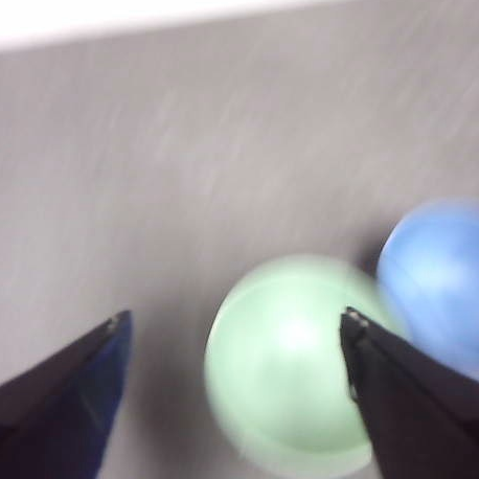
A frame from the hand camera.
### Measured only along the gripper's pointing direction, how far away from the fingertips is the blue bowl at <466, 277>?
approx. 11.9 in

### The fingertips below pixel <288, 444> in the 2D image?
no

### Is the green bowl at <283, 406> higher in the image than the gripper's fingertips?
no

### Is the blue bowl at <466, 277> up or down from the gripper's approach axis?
down

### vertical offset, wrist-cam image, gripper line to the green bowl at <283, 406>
8.2 in down

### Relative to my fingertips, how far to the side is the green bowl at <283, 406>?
1.5 in to the right

